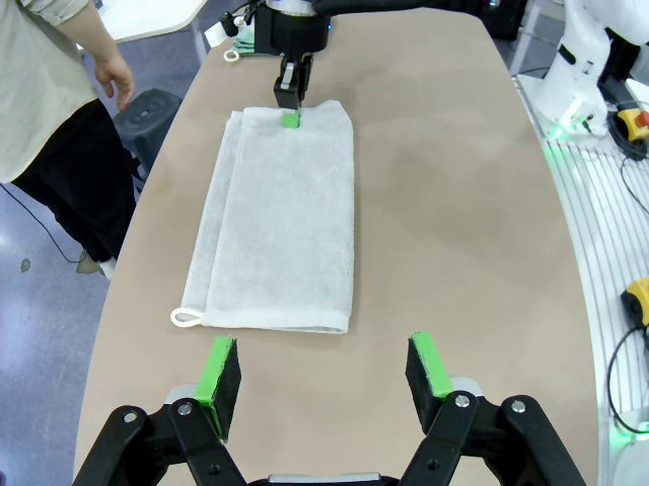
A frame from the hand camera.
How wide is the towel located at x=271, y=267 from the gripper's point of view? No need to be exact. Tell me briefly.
About 188 millimeters across.

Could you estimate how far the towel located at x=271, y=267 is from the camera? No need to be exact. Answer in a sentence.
It's 409 millimeters away.

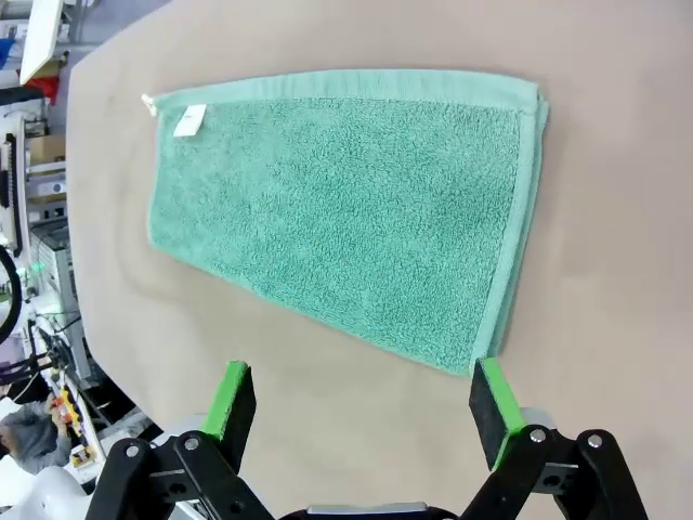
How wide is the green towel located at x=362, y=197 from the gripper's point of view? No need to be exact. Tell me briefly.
About 168 millimeters across.

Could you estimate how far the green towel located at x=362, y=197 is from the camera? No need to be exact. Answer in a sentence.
It's 241 millimeters away.

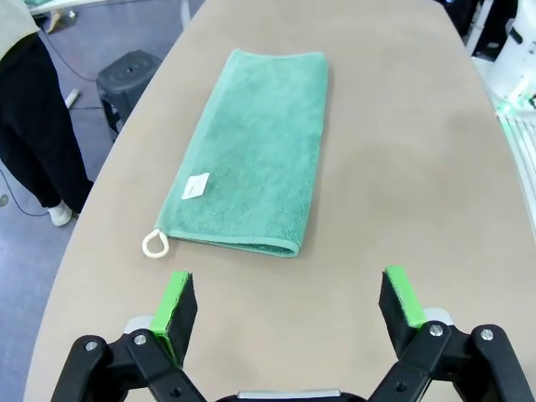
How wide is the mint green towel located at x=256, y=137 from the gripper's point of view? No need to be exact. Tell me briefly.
About 168 millimeters across.

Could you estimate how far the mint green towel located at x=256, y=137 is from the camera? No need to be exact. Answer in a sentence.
It's 437 millimeters away.

